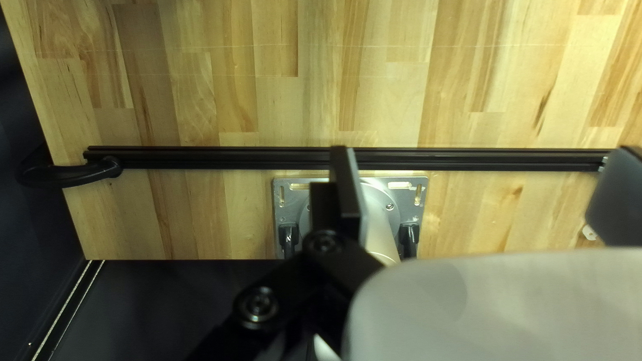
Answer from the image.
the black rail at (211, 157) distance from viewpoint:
49.8 centimetres.
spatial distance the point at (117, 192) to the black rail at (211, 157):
13.7 centimetres.
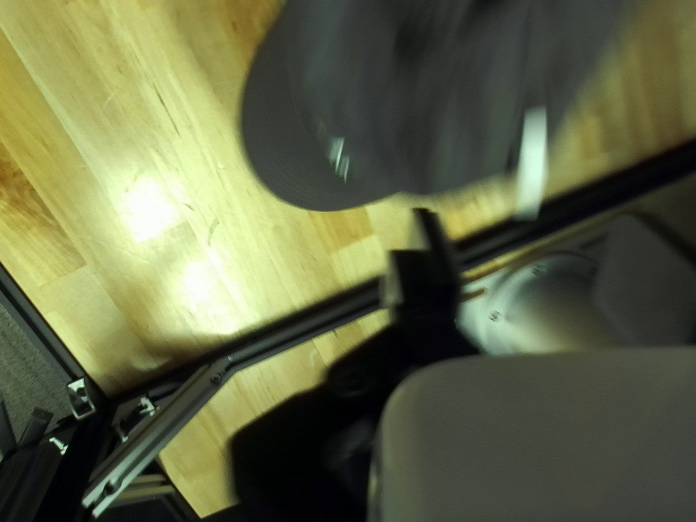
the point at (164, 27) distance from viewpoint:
32.0 centimetres.
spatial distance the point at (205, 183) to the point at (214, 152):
2.3 centimetres.
